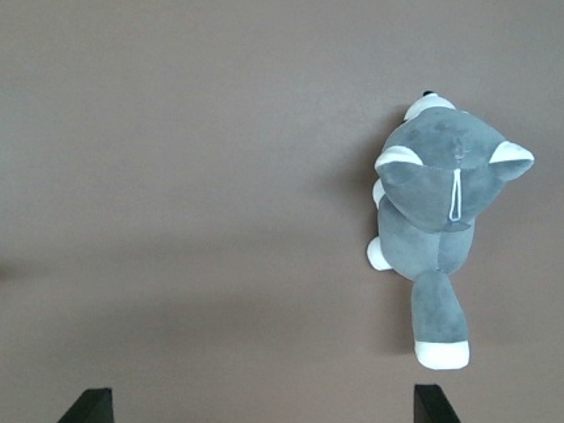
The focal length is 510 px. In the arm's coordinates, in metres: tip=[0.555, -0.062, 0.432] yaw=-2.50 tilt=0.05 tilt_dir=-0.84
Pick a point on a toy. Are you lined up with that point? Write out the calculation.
Toy: at (445, 163)
Going straight down, the gripper lands at: (286, 233)
Gap right in the picture ≈ 0.141 m
Gap up in the picture ≈ 0.078 m
Picture right, in the arm's axes = (cos(yaw), sin(yaw)) = (cos(-2.50), sin(-2.50)) = (-0.801, -0.598)
Picture up, in the arm's axes = (-sin(yaw), cos(yaw)) = (0.598, -0.801)
Move = gap right · picture right + gap up · picture up = 0.141 · (-0.801, -0.598) + 0.078 · (0.598, -0.801) = (-0.066, -0.147) m
Target = tip + move = (0.555, -0.062) + (-0.066, -0.147) = (0.489, -0.209) m
Distance to move = √((-0.066)² + (-0.147)²) = 0.161 m
Lined up (within 0.02 m)? 0.161 ≥ 0.02, so no
